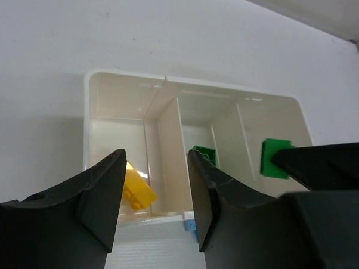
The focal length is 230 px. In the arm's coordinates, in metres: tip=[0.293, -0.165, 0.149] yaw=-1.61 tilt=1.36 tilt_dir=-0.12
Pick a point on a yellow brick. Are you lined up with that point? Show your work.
Yellow brick: pixel (135, 190)
Spot straight below the gripper: (119, 193)
Error right in the image ~ 0.012 m
Error up in the image ~ -0.002 m
Image right, in the arm's axes = (cos(yaw), sin(yaw)) = (cos(-1.61), sin(-1.61)) = (-0.039, -0.999)
Image up, in the arm's axes = (-sin(yaw), cos(yaw)) = (0.999, -0.039)
Move = error right * image right + error up * image up = 0.012 * (-0.039, -0.999) + (-0.002) * (0.999, -0.039) = (-0.002, -0.012) m
Target = tip + move = (0.293, -0.165) + (-0.002, -0.012) = (0.291, -0.177) m
Distance to move = sqrt((-0.002)**2 + (-0.012)**2) = 0.012 m
Lined up (within 0.02 m)? 0.012 < 0.02, so yes
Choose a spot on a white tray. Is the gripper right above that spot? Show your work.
White tray: pixel (87, 120)
Spot straight below the gripper: (119, 193)
Error right in the image ~ -0.047 m
Error up in the image ~ 0.041 m
Image right, in the arm's axes = (cos(yaw), sin(yaw)) = (cos(-1.61), sin(-1.61)) = (-0.039, -0.999)
Image up, in the arm's axes = (-sin(yaw), cos(yaw)) = (0.999, -0.039)
Move = error right * image right + error up * image up = -0.047 * (-0.039, -0.999) + 0.041 * (0.999, -0.039) = (0.043, 0.045) m
Target = tip + move = (0.293, -0.165) + (0.043, 0.045) = (0.336, -0.120) m
Distance to move = sqrt(0.043**2 + 0.045**2) = 0.062 m
Lined up (within 0.02 m)? 0.062 >= 0.02, so no
